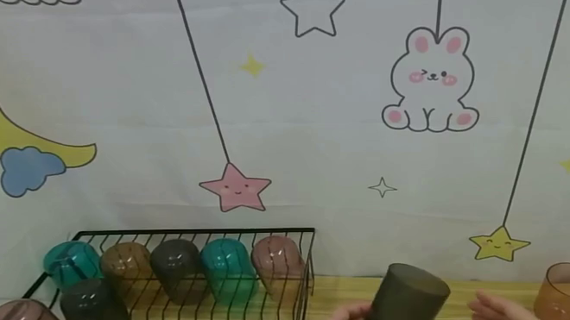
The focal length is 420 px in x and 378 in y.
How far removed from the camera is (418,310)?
42.5cm

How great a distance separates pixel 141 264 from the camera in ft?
2.32

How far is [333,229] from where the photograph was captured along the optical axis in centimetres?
66.9

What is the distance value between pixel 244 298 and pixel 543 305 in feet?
1.51

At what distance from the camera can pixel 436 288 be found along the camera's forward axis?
1.374ft

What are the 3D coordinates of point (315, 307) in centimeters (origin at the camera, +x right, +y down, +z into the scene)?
(4.7, 26.1, 65.2)

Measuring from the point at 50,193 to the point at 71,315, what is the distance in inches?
8.39

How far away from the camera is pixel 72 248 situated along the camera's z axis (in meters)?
0.71

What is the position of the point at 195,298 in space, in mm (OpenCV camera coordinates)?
(-137, 238, 657)

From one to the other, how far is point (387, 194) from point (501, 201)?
0.16 meters

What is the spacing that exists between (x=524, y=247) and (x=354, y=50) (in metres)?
0.42

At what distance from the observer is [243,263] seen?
2.269 feet

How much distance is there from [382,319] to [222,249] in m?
0.32

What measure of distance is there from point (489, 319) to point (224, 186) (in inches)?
16.34

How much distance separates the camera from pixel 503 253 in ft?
2.02

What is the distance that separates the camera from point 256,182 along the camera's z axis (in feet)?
2.11

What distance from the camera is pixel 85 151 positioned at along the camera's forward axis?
65.5 centimetres

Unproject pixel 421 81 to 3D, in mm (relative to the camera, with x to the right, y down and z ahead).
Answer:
(161, -103, 496)
